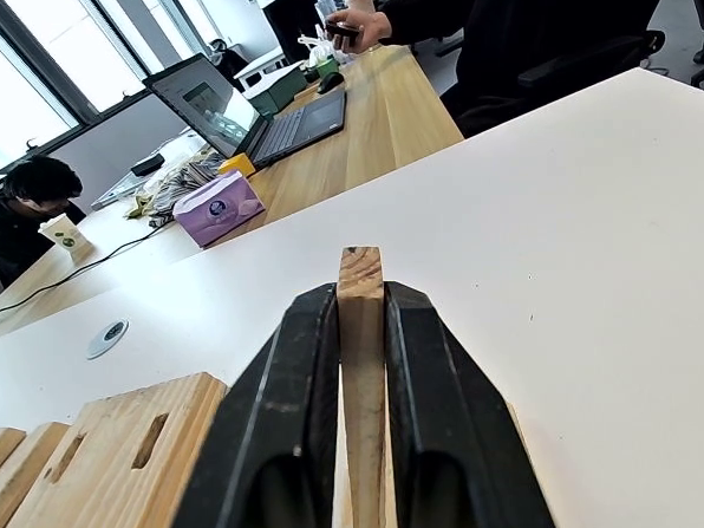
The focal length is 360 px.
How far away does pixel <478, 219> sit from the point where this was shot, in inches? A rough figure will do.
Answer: 12 in.
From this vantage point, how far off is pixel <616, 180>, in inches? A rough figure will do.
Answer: 11 in.
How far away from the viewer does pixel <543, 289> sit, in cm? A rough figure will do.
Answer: 23 cm.
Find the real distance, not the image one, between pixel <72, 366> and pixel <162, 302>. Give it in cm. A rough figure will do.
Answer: 13 cm.
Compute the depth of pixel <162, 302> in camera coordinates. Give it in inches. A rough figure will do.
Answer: 18 in.
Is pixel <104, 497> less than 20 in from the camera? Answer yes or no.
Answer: Yes.
